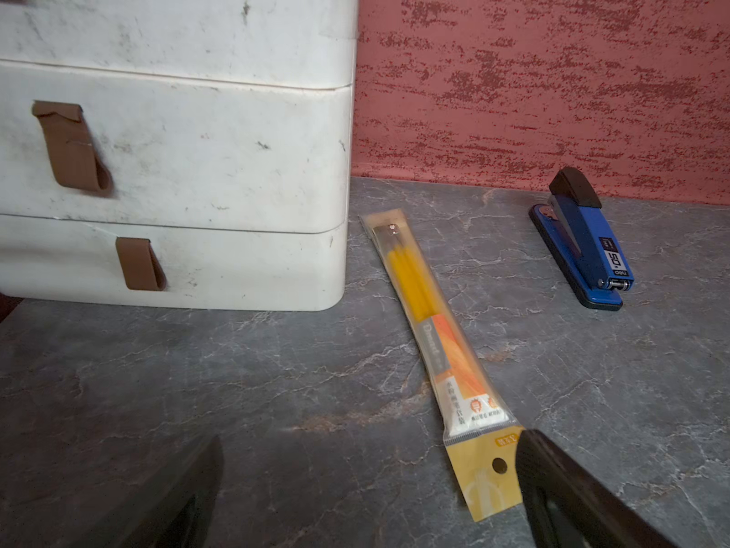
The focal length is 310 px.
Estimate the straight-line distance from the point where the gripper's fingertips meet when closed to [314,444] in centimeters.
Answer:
10.4

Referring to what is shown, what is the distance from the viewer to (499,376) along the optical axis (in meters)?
0.224

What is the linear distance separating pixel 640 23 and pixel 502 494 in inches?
18.34

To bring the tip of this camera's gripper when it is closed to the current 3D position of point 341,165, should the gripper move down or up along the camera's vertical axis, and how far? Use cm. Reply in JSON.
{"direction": "up", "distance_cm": 10.8}

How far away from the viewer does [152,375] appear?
20.4cm

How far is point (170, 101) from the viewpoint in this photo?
0.474 feet

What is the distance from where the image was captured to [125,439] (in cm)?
17.8

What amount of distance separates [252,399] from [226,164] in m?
0.135

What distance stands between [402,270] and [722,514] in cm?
24.0

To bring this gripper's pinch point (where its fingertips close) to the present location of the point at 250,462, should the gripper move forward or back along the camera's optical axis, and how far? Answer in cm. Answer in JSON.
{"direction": "forward", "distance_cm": 7.9}

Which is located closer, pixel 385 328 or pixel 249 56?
pixel 249 56

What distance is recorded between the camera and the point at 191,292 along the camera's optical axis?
0.756 ft

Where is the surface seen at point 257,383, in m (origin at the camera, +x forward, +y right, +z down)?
(0.206, -0.072, 0.068)

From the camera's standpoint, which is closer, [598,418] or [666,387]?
[598,418]

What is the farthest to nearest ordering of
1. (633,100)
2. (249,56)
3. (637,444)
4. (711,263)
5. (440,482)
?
(633,100) → (711,263) → (637,444) → (440,482) → (249,56)

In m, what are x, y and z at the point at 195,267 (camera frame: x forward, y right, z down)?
(0.215, -0.117, -0.004)

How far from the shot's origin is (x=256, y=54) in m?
0.136

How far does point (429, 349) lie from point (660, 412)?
0.168m

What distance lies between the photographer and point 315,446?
183 millimetres

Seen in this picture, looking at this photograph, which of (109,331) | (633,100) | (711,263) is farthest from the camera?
(633,100)

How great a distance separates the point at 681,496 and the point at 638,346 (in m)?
0.107

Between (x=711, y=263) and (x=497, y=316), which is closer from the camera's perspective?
(x=497, y=316)

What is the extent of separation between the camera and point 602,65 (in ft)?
1.174

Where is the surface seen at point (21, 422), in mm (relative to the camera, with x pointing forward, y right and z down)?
(179, -197, 79)

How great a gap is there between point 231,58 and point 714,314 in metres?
0.437

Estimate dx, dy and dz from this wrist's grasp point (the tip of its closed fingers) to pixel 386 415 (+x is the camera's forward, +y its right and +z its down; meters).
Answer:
(0.103, 0.013, 0.035)

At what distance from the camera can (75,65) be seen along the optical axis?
5.37 inches
